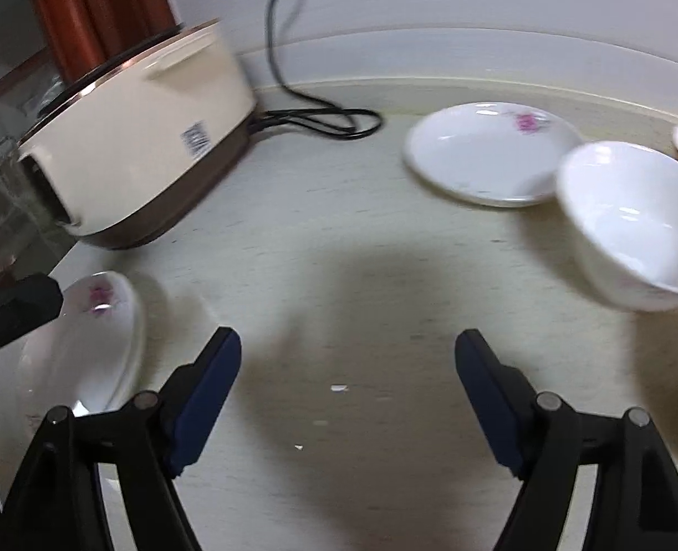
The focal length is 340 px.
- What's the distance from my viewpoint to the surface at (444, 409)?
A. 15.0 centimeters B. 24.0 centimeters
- A. 15.0 centimeters
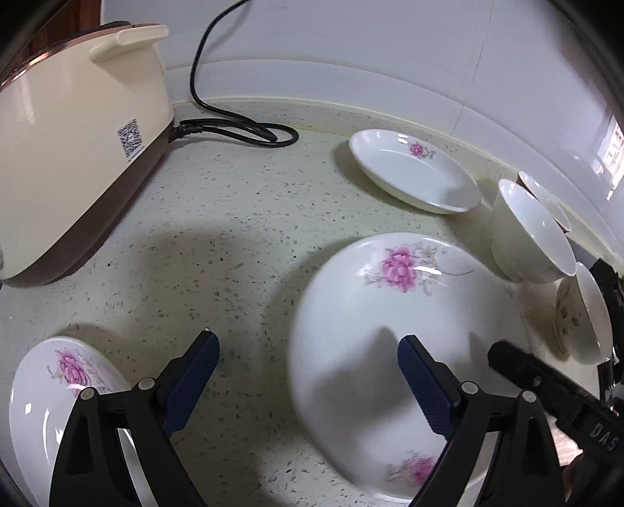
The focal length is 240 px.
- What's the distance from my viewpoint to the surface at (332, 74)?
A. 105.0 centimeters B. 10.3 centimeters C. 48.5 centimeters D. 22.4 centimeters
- D. 22.4 centimeters
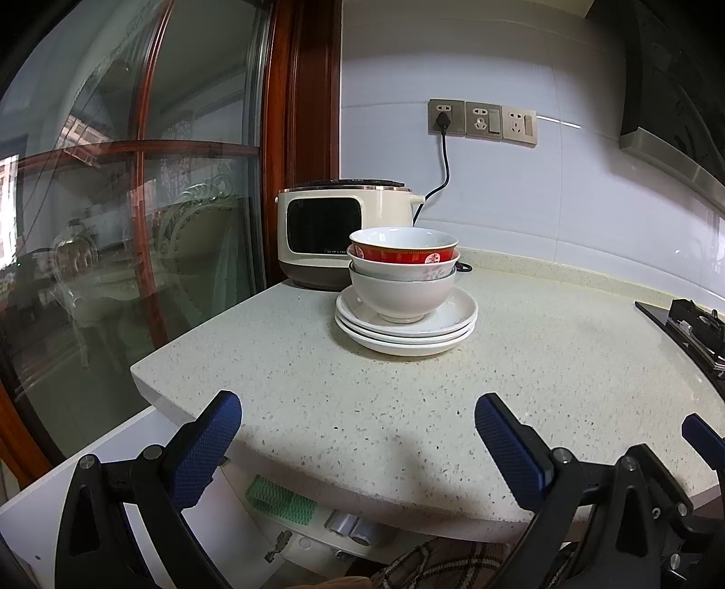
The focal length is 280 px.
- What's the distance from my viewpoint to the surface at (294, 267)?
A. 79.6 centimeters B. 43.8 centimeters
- B. 43.8 centimeters
